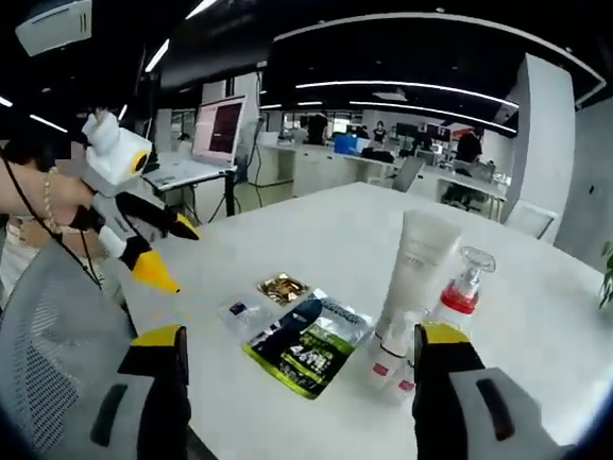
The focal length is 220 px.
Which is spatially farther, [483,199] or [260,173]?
[260,173]

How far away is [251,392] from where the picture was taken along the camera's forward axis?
19.6 centimetres

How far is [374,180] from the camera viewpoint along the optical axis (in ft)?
8.89

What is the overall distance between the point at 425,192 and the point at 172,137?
5.40 m

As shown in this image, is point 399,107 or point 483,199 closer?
point 483,199

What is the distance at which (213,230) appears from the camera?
1.873 feet

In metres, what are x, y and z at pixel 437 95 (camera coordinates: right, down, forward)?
(3.415, -3.486, 4.333)

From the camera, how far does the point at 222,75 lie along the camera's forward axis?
541 millimetres

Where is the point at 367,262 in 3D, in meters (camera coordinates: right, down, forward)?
(0.128, 0.070, 0.462)

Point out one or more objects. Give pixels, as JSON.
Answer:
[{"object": "grey mesh chair", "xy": [49, 345]}]

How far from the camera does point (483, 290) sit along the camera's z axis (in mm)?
359

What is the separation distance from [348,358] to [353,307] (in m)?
0.10

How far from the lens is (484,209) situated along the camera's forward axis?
2556mm

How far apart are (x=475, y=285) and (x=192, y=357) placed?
323 millimetres

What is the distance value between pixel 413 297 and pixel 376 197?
822mm

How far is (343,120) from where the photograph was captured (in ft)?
17.12

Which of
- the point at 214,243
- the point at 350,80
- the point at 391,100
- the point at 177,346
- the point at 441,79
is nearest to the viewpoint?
the point at 177,346

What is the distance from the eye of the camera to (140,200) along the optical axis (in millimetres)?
226
